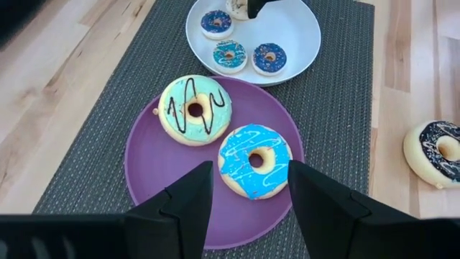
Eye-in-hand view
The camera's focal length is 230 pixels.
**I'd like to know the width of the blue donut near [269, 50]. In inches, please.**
1.8 inches

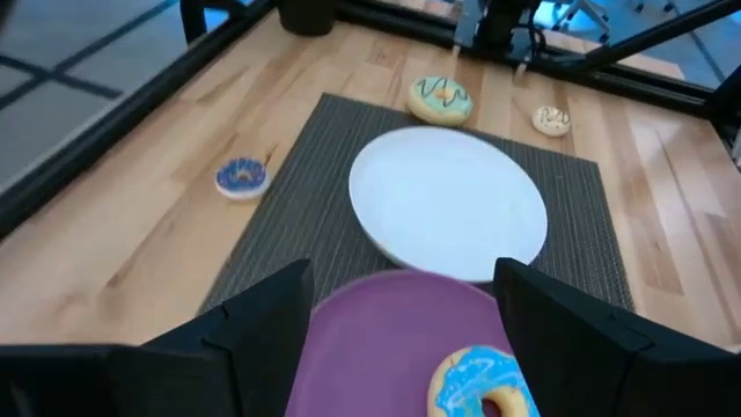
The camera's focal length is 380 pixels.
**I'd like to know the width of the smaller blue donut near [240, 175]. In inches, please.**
1.8 inches

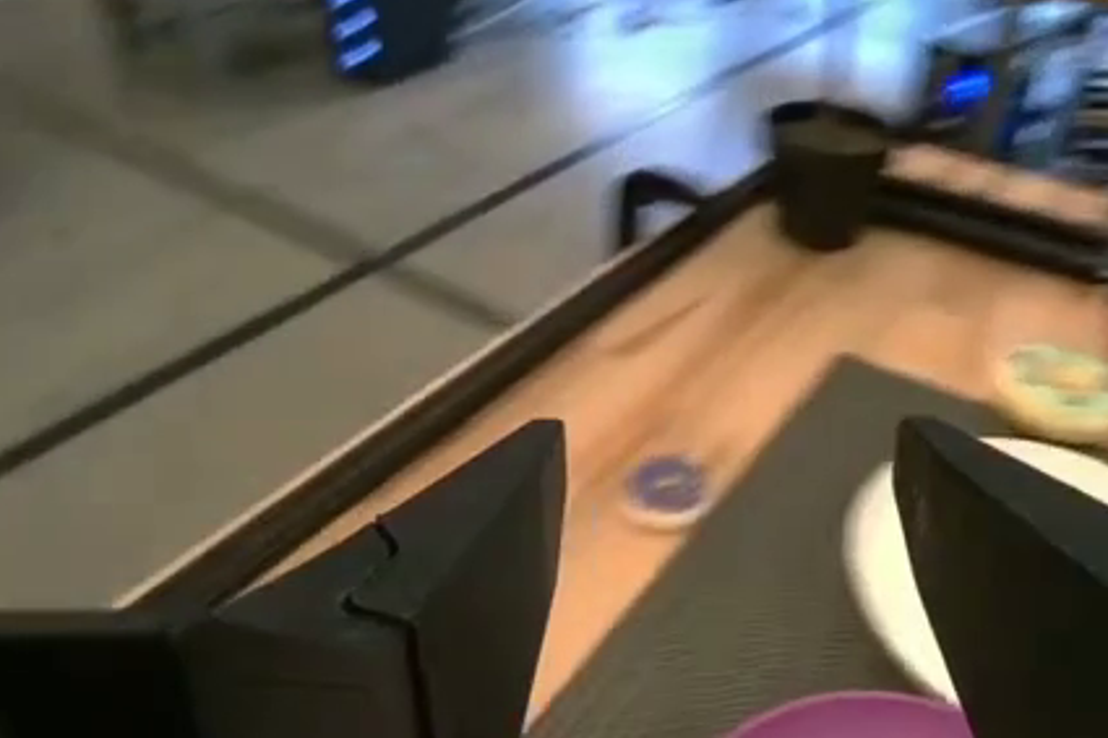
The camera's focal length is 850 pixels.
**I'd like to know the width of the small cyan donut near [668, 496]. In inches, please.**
1.8 inches

